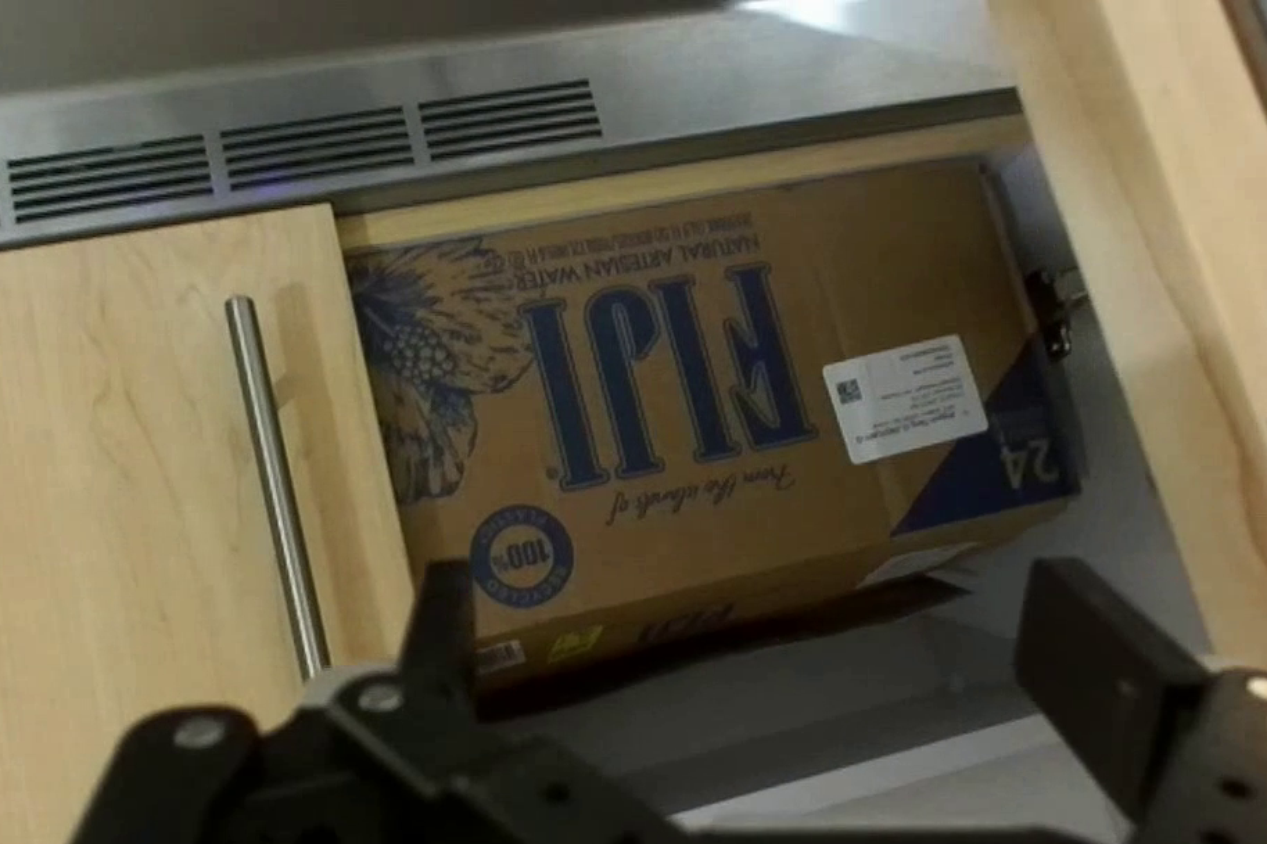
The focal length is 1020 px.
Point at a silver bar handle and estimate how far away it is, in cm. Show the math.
Pixel: (240, 309)
Edge pixels: (237, 295), (317, 675)
Span in pixels = √((317 − 237)² + (675 − 295)²) = 388 px
Physical span ≈ 15.2 cm
Distance from the camera = focal length × physical span / span in pixels = 1020 × 15.2 / 388 = 40.0 cm
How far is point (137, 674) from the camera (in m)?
0.387
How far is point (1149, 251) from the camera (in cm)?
20.2
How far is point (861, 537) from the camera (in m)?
0.479
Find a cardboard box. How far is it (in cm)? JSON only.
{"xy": [714, 406], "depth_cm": 47.9}
